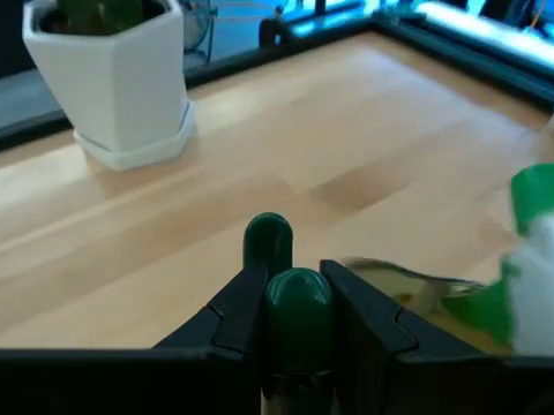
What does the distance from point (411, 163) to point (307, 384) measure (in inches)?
13.46

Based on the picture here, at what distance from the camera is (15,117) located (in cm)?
196.1

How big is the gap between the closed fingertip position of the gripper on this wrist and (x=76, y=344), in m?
0.218

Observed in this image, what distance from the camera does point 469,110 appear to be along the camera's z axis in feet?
1.488

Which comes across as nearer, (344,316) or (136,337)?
(344,316)

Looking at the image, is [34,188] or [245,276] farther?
[34,188]

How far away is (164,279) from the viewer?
291mm

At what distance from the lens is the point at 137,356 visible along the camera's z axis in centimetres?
3.4

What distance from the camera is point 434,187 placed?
363mm

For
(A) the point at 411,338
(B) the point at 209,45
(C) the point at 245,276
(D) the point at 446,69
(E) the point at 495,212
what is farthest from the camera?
(B) the point at 209,45

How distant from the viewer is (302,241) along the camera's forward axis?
31.9cm

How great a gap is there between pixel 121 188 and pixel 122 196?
1.2 centimetres

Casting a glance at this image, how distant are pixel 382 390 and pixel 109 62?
309mm

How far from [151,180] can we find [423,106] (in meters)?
0.328

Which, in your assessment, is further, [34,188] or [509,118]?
[509,118]

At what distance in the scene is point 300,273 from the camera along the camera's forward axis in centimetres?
8.5

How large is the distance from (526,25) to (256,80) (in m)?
2.482

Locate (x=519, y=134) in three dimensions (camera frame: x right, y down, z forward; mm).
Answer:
(264, -80, 419)

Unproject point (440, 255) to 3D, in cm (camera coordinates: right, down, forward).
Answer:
(13.2, 3.9, 30.9)

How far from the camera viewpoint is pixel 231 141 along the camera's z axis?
41.6 centimetres

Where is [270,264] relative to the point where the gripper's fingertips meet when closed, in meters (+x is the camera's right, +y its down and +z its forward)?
(-0.006, -0.002, 0.008)

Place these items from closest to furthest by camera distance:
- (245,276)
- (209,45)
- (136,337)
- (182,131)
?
(245,276)
(136,337)
(182,131)
(209,45)

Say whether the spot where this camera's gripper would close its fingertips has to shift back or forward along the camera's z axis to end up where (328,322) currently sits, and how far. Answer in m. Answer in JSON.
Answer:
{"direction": "back", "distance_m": 0.027}

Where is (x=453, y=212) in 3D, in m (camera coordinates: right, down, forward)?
(0.156, 0.005, 0.341)

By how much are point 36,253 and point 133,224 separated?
0.084 metres

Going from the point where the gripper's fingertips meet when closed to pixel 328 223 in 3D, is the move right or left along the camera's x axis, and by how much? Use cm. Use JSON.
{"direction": "right", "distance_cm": 4.1}

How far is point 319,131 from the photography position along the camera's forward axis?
427 mm
